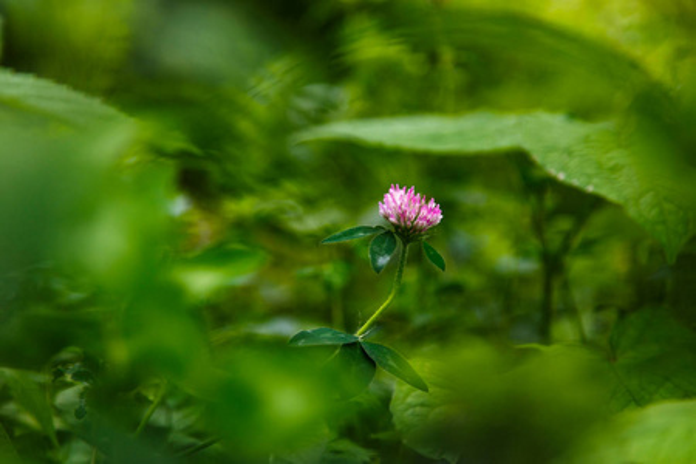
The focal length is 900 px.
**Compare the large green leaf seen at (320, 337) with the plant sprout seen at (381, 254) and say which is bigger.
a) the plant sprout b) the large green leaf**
a

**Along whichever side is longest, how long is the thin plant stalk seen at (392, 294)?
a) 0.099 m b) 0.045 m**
b

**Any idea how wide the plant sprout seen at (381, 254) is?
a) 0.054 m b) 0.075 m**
a

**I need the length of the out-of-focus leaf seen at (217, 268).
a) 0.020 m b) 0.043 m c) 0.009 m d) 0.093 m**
b

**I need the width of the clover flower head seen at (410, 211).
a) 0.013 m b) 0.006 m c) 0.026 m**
c

